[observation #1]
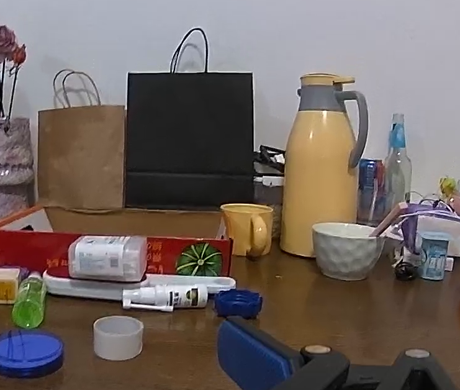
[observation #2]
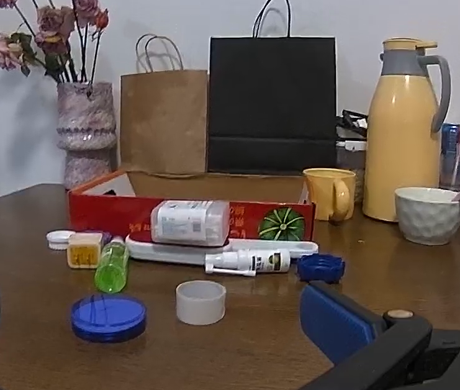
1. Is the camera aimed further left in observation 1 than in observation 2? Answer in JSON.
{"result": "no"}
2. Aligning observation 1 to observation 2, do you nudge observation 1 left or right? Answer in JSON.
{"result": "right"}
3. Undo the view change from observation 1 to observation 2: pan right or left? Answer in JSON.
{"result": "right"}
